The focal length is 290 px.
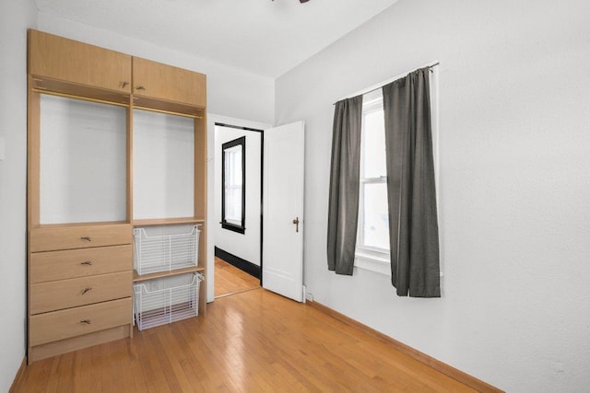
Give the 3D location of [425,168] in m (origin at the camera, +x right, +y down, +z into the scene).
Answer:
(0.93, -0.20, 2.05)

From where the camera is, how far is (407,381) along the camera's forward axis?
196 cm

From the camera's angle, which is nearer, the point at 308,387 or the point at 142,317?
the point at 308,387

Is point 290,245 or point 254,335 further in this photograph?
point 290,245

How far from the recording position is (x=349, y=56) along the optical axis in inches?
111

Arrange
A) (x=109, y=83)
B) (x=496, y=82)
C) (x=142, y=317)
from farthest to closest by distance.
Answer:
(x=142, y=317)
(x=109, y=83)
(x=496, y=82)

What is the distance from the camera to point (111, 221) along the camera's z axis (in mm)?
2760

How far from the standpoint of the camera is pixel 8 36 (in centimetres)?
171

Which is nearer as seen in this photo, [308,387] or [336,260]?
[308,387]

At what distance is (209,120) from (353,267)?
2295 millimetres

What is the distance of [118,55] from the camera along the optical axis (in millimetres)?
2479

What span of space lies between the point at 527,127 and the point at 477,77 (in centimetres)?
46

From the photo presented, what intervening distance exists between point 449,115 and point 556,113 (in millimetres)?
577

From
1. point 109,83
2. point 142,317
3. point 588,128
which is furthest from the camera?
point 142,317

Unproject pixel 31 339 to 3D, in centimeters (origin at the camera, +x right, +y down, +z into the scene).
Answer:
(-191, 104, 209)

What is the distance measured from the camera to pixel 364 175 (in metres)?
2.73

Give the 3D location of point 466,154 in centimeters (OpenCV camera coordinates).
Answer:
(115, -29, 194)

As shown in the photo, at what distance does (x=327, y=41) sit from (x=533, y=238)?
8.22ft

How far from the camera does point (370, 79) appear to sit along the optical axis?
2613mm

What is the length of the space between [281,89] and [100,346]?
11.0ft

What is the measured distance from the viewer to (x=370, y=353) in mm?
2283

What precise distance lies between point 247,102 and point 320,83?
1026mm

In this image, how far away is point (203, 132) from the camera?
118 inches
